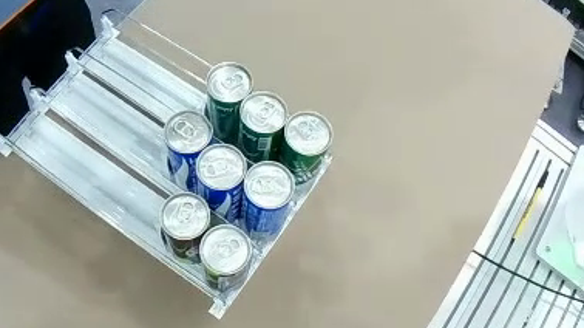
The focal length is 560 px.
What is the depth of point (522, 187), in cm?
86.2
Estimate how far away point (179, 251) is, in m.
0.616
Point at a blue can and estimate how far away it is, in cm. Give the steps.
Location: (269, 189)
Endpoints: (244, 201), (289, 201)
Apparent size = 289 - 244 = 45 px
Actual size: about 4.5 cm
Depth = focal length * actual size / apparent size = 560 * 4.5 / 45 = 56.0 cm
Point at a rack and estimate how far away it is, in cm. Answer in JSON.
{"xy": [90, 135], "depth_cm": 73.1}
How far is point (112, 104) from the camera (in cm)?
74.6
